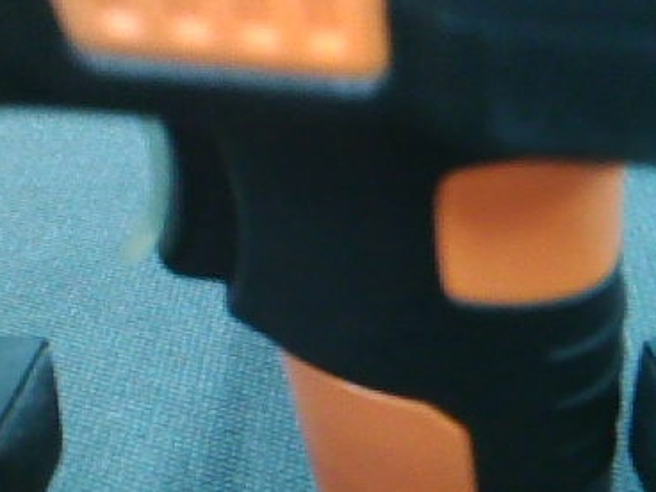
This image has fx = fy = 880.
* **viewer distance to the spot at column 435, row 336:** 7.0 cm
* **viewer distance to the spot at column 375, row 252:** 6.8 cm
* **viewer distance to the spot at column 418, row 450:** 8.1 cm
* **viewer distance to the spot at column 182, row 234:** 7.8 cm
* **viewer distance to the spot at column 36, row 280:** 27.9 cm
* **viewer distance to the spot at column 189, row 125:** 5.9 cm
